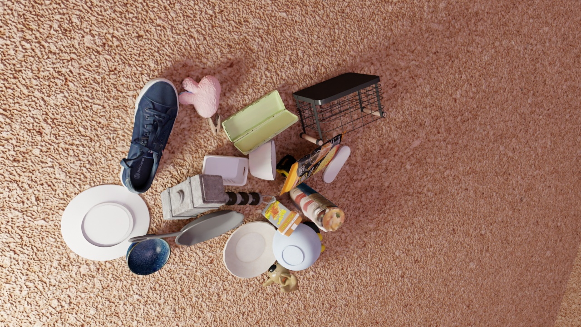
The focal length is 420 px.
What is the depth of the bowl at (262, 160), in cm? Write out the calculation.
Opposite edges: (268, 141), (268, 180)
Actual span ≈ 11.0 cm
Apparent span = 180 − 141 = 39 px
Distance from the camera = focal length × actual span ÷ apparent span = 420 × 11.0 ÷ 39 = 118.5 cm
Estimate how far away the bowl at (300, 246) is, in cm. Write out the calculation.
Opposite edges: (272, 246), (321, 246)
Actual span ≈ 14.5 cm
Apparent span = 321 − 272 = 49 px
Distance from the camera = focal length × actual span ÷ apparent span = 420 × 14.5 ÷ 49 = 124.3 cm
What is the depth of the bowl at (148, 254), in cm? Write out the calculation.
Opposite edges: (125, 257), (169, 257)
Actual span ≈ 11.5 cm
Apparent span = 169 − 125 = 44 px
Distance from the camera = focal length × actual span ÷ apparent span = 420 × 11.5 ÷ 44 = 109.8 cm
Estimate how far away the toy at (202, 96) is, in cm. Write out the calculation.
Opposite edges: (206, 75), (206, 118)
Actual span ≈ 10.9 cm
Apparent span = 118 − 75 = 43 px
Distance from the camera = focal length × actual span ÷ apparent span = 420 × 10.9 ÷ 43 = 106.5 cm
